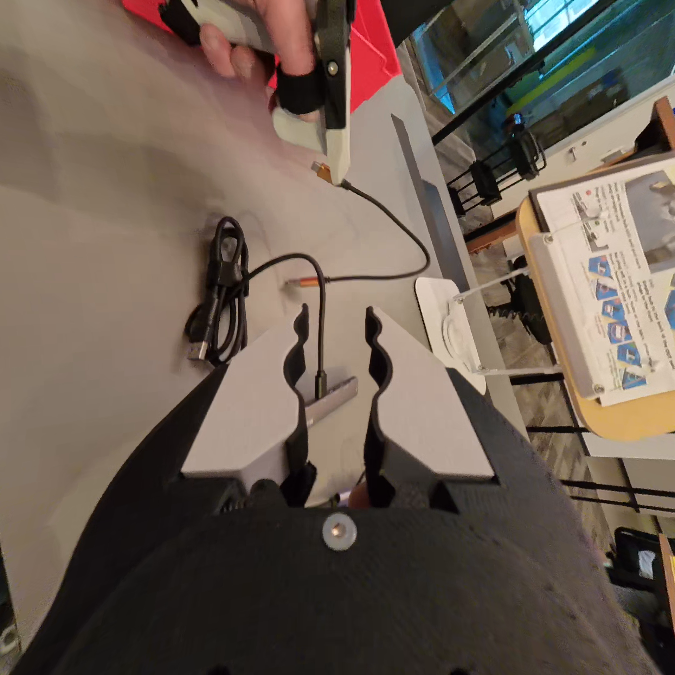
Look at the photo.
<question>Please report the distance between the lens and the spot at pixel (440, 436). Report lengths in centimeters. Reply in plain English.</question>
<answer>It's about 7 cm away.</answer>
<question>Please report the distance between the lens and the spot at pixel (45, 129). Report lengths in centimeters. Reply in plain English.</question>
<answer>It's about 18 cm away.</answer>
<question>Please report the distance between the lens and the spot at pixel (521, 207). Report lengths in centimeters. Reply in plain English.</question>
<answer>It's about 38 cm away.</answer>
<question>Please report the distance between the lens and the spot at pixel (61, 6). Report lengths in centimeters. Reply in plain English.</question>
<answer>It's about 21 cm away.</answer>
